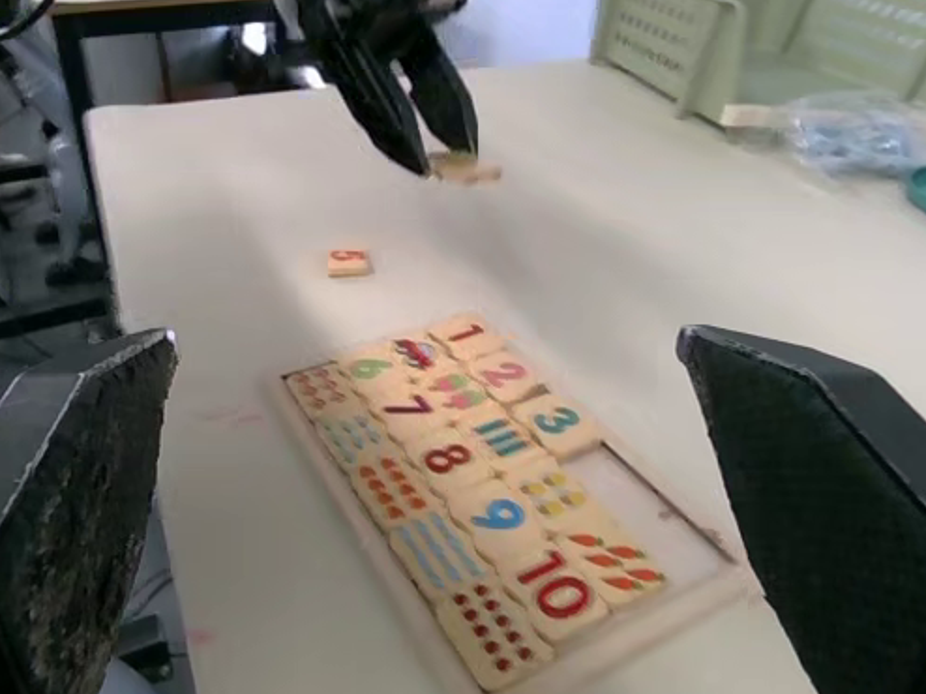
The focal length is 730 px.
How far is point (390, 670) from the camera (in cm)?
24.0
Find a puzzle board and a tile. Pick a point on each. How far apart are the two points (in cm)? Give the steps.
Puzzle board: pixel (535, 558), depth ≈ 27.1 cm
Tile: pixel (484, 623), depth ≈ 25.0 cm
Difference in the image plane ≈ 2.7 cm
Depth difference = 27.1 - 25.0 = 2.1 cm
Total distance = sqrt(difference in the image plane^2 + depth difference^2) = sqrt(2.7^2 + 2.1^2) = 3.4 cm
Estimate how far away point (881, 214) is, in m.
0.518
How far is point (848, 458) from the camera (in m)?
0.068
